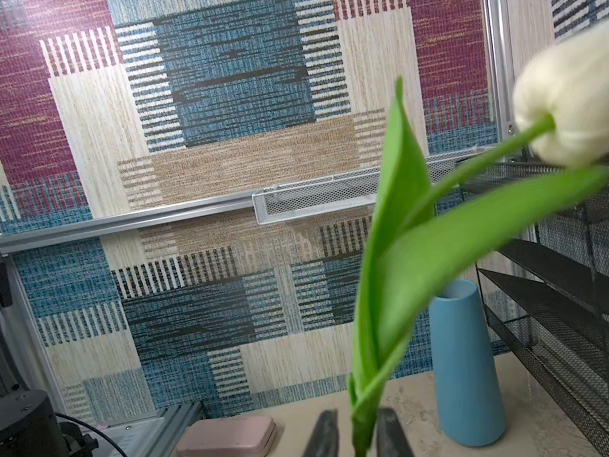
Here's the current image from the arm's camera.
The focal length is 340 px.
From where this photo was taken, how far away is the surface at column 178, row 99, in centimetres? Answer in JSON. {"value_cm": 69.2}
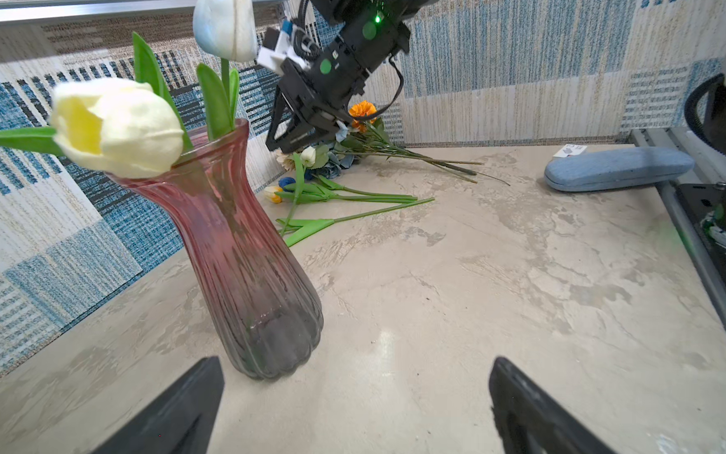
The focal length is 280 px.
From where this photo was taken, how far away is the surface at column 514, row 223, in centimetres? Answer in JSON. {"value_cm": 38.7}
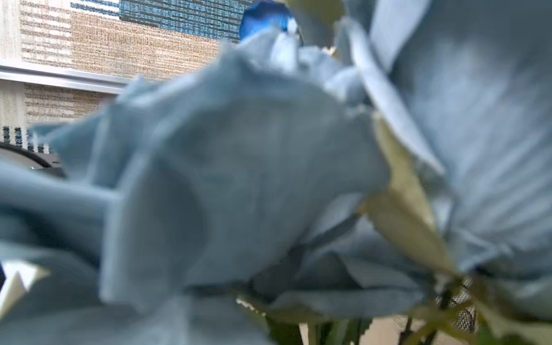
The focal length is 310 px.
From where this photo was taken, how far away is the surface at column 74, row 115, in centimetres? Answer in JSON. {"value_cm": 62.8}
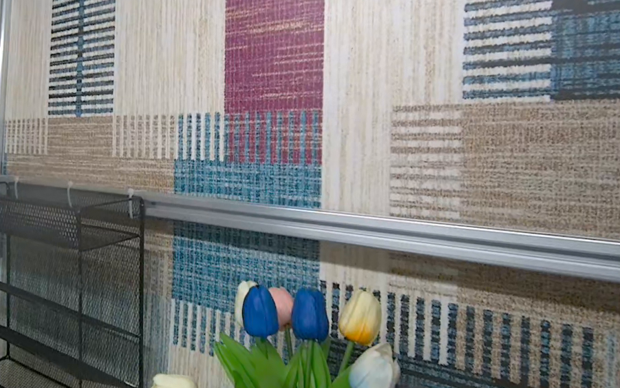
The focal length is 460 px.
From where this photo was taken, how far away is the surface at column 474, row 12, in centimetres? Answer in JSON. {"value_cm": 52.7}
